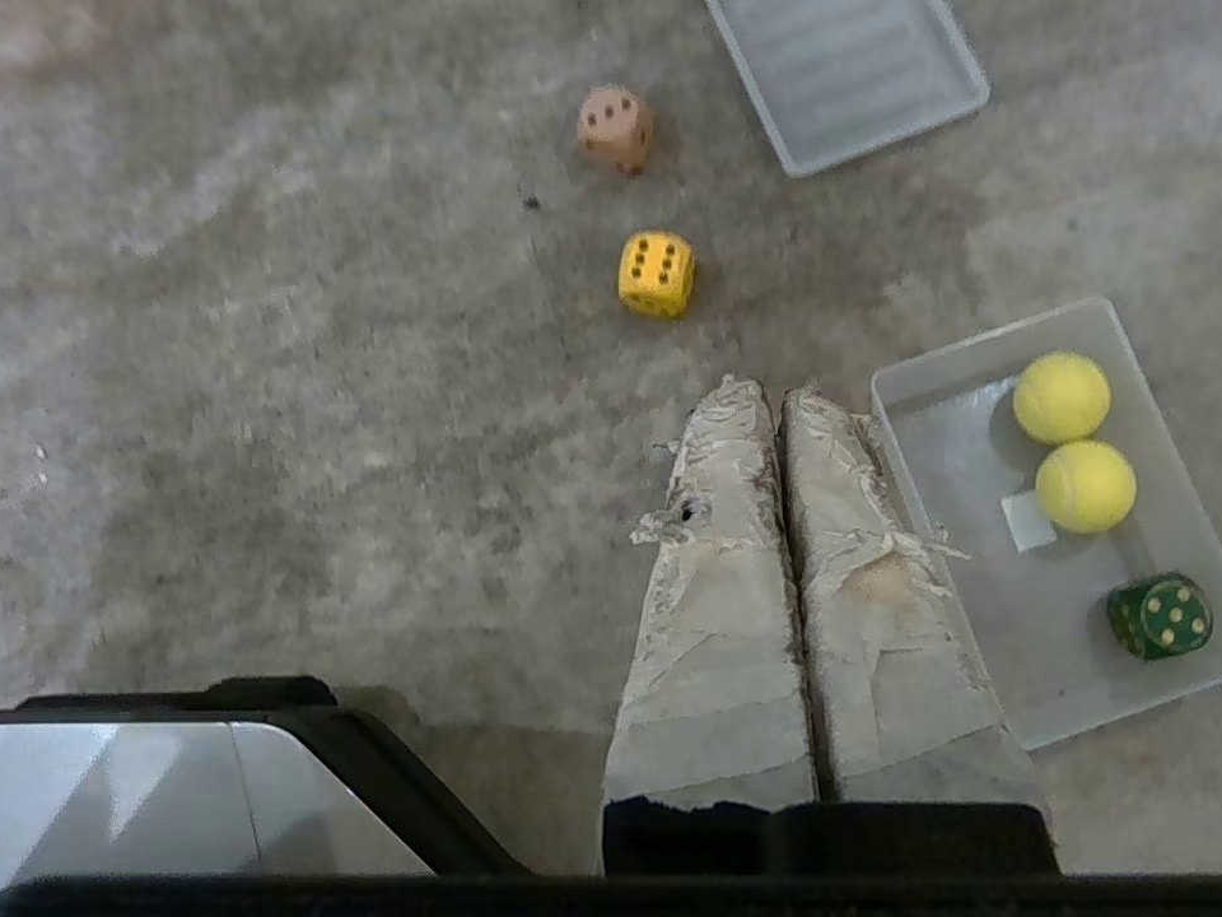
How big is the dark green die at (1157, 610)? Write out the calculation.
Real size ≈ 5.4 cm
Edge pixels: (1148, 579), (1172, 657)
Apparent size = √((1172 - 1148)² + (657 - 579)²) = 82 px
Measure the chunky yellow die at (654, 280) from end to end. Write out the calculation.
Real size ≈ 6.3 cm
Edge pixels: (648, 313), (664, 232)
Apparent size = √((664 - 648)² + (313 - 232)²) = 83 px
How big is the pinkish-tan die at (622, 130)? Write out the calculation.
Real size ≈ 6.1 cm
Edge pixels: (580, 109), (650, 144)
Apparent size = √((650 - 580)² + (144 - 109)²) = 78 px
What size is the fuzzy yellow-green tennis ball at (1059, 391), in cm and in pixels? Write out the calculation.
Real size ≈ 6.4 cm
Edge pixels: (1050, 353), (1072, 439)
Apparent size = √((1072 - 1050)² + (439 - 353)²) = 89 px
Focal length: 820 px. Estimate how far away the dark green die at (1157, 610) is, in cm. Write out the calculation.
Depth = focal length · real size / apparent size = 820 · 5.4 / 82 = 54.0 cm
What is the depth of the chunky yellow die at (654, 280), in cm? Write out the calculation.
Depth = focal length · real size / apparent size = 820 · 6.3 / 83 = 62.2 cm
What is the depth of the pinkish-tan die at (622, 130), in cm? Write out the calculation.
Depth = focal length · real size / apparent size = 820 · 6.1 / 78 = 64.1 cm
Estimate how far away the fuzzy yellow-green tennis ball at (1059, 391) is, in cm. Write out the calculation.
Depth = focal length · real size / apparent size = 820 · 6.4 / 89 = 59.0 cm
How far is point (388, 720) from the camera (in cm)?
62.4
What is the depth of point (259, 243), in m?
0.706
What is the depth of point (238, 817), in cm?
37.5
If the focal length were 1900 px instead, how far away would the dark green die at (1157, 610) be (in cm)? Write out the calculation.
Depth = focal length · real size / apparent size = 1900 · 5.4 / 82 = 125.1 cm
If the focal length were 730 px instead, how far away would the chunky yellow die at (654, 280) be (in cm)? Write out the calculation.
Depth = focal length · real size / apparent size = 730 · 6.3 / 83 = 55.4 cm
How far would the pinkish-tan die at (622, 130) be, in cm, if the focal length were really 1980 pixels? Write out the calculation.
Depth = focal length · real size / apparent size = 1980 · 6.1 / 78 = 154.8 cm
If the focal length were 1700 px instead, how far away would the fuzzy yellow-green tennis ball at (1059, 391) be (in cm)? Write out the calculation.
Depth = focal length · real size / apparent size = 1700 · 6.4 / 89 = 122.2 cm
